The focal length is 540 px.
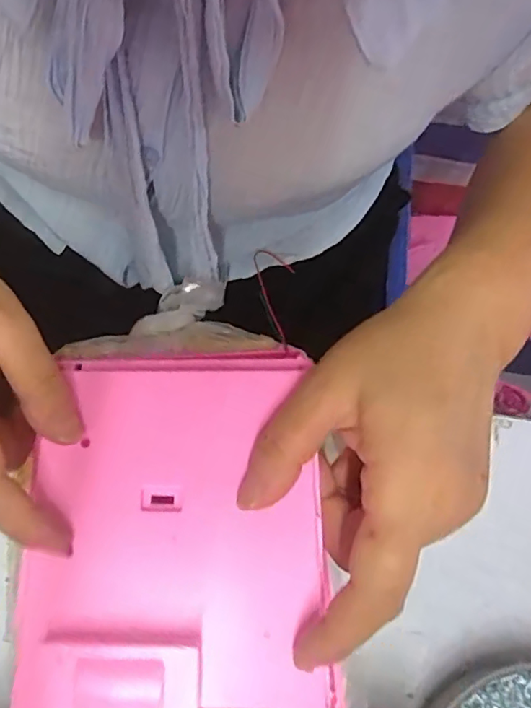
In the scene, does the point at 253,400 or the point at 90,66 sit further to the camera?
the point at 253,400

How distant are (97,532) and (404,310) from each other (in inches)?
6.30

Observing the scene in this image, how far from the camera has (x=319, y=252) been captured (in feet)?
1.32

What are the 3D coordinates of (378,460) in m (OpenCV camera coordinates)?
(0.039, 0.038, 0.206)

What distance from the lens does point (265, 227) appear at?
0.34 meters

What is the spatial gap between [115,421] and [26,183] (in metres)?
0.17

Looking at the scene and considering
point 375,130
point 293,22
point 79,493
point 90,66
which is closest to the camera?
point 90,66

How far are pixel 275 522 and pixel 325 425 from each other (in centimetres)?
4.7

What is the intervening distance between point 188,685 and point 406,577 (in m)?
0.09

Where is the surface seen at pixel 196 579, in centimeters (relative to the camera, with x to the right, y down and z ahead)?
(-2.9, 9.0, 21.9)

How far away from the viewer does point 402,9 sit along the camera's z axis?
198mm

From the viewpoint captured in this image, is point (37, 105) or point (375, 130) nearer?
point (37, 105)

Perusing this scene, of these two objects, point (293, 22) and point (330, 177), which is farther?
point (330, 177)

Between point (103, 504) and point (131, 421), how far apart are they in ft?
0.12

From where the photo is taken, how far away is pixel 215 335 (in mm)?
297

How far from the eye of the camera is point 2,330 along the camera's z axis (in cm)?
21.4

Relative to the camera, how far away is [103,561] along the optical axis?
0.711 feet

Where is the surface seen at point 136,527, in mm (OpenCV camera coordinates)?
(-55, 72, 224)

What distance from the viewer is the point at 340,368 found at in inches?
8.93

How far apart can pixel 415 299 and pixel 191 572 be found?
0.15 metres

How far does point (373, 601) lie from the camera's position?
19.6 centimetres

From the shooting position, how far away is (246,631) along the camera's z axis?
0.22 meters

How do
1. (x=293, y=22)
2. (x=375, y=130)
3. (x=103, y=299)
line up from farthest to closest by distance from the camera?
(x=103, y=299) → (x=375, y=130) → (x=293, y=22)
